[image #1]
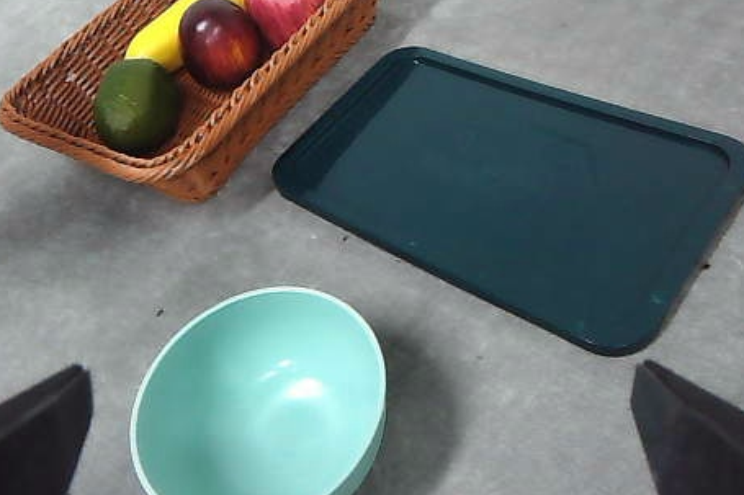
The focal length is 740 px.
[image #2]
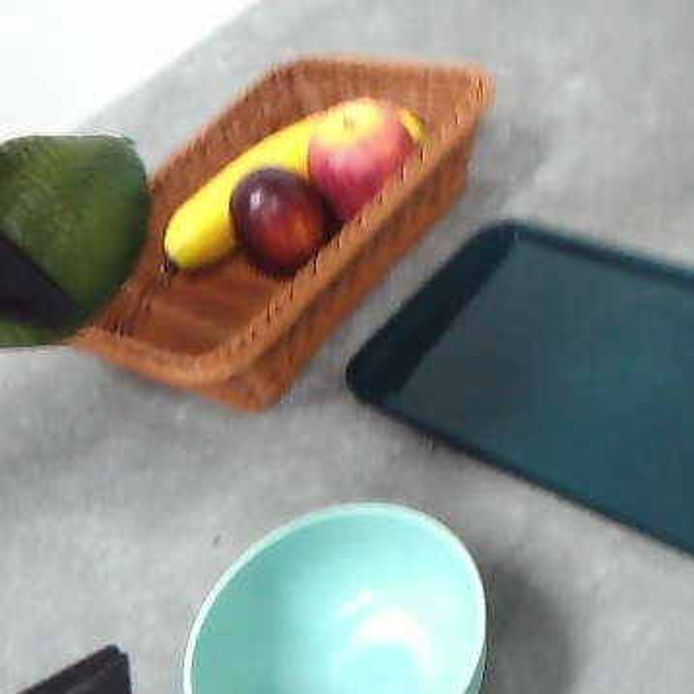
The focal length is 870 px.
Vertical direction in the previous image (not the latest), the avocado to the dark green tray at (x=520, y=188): down.
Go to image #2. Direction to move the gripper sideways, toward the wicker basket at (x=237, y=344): left.
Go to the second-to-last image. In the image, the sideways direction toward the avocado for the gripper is left.
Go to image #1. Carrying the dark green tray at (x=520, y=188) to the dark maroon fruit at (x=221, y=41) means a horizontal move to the left in the frame.
